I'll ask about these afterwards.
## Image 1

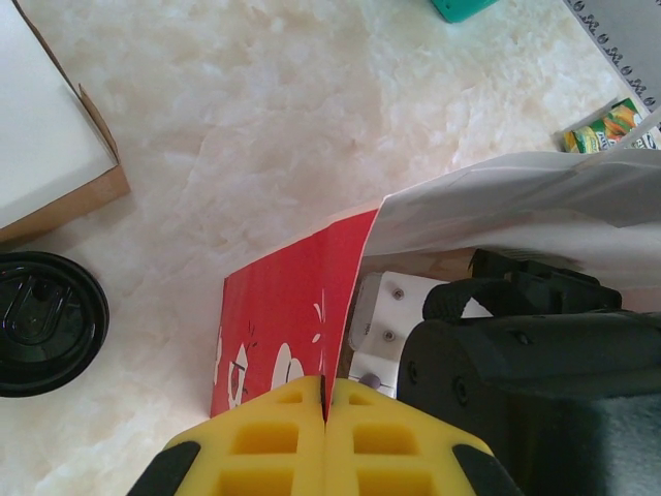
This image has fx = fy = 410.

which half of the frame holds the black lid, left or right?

Left

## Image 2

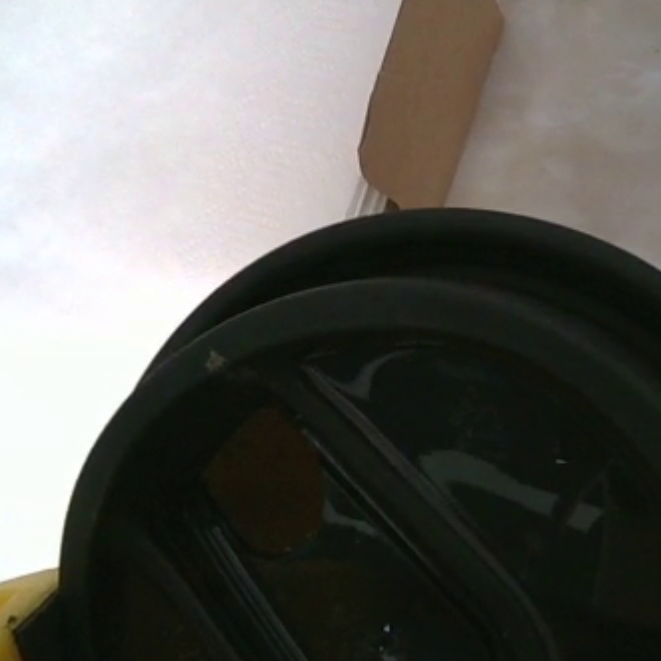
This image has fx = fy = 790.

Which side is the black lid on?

Right

